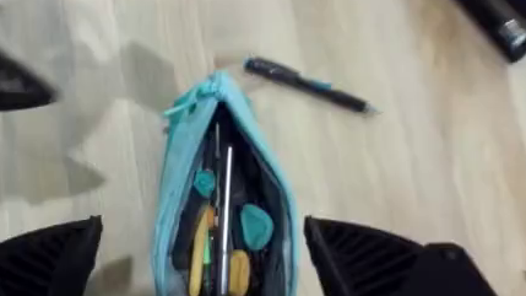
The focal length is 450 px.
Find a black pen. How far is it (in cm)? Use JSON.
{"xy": [265, 68], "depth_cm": 44.9}
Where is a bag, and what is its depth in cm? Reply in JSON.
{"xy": [211, 108], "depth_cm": 34.4}
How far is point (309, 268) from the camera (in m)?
0.43
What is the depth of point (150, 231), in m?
0.42
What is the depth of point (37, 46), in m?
0.43
